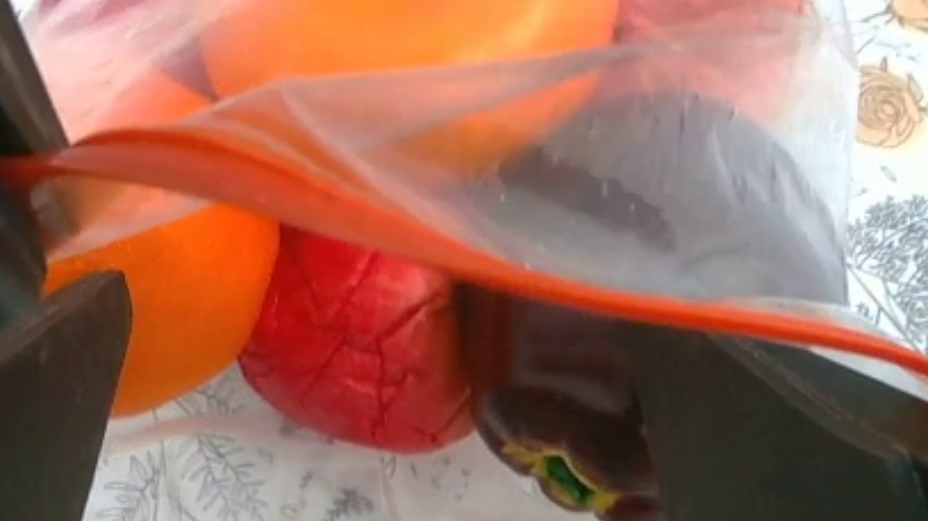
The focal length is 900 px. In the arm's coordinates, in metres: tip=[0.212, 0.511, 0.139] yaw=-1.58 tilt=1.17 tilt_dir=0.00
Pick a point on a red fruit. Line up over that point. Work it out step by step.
Red fruit: at (362, 337)
Spot straight below the gripper: (379, 322)
Error right in the picture: about -0.004 m
Error up in the picture: about -0.003 m
Picture right, in the arm's axes = (cos(yaw), sin(yaw)) = (cos(-1.58), sin(-1.58)) = (-0.009, -1.000)
Picture up, in the arm's axes = (-sin(yaw), cos(yaw)) = (1.000, -0.009)
Move = error right * picture right + error up * picture up = -0.004 * (-0.009, -1.000) + (-0.003) * (1.000, -0.009) = (-0.003, 0.004) m
Goal = tip + move = (0.212, 0.511) + (-0.003, 0.004) = (0.209, 0.515) m
Distance to move = sqrt((-0.003)^2 + 0.004^2) = 0.005 m
Lined up before the move (within 0.02 m)? 0.005 < 0.02, so yes
